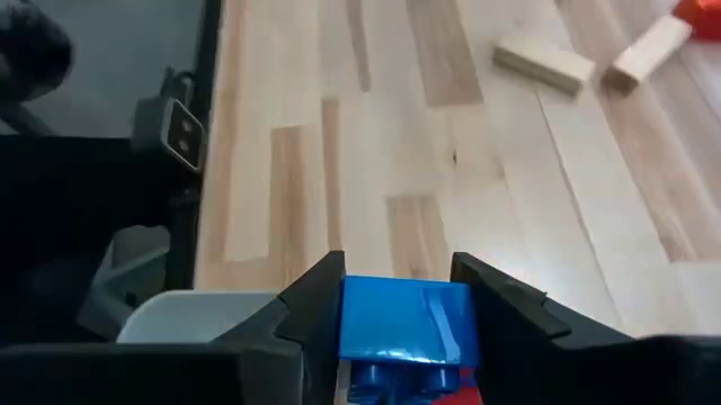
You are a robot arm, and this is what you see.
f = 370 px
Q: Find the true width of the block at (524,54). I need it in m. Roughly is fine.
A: 0.03
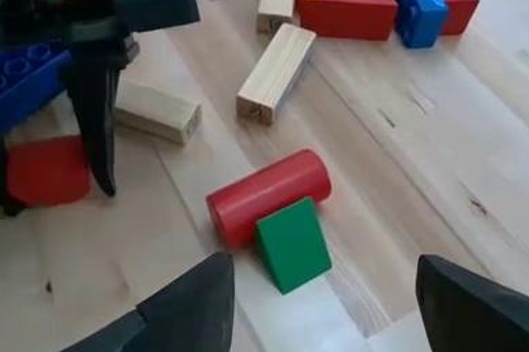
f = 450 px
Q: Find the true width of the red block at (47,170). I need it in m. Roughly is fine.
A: 0.04
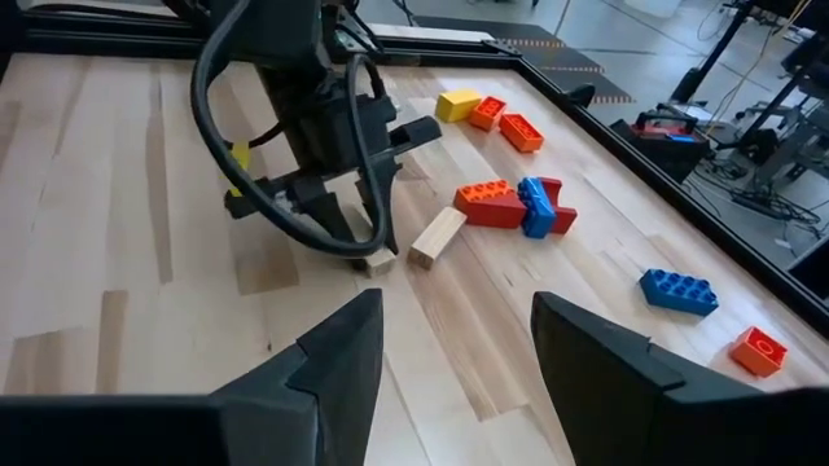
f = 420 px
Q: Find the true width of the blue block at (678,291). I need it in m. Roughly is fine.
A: 0.04
